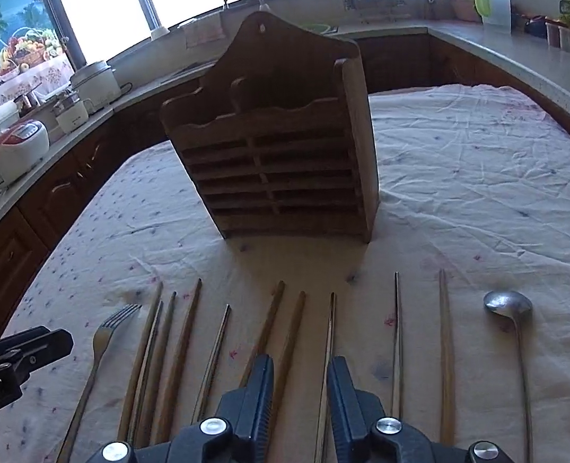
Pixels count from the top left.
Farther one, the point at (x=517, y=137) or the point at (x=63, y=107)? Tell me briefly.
The point at (x=63, y=107), by depth.
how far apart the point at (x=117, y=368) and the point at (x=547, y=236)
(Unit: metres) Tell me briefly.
Around 0.364 m, point to point.
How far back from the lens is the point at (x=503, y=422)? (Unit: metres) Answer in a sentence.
I'd say 0.119 m.
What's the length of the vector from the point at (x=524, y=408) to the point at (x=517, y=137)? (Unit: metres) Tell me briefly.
Just about 0.340 m.
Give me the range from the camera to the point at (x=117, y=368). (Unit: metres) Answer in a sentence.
It's 0.220 m away.
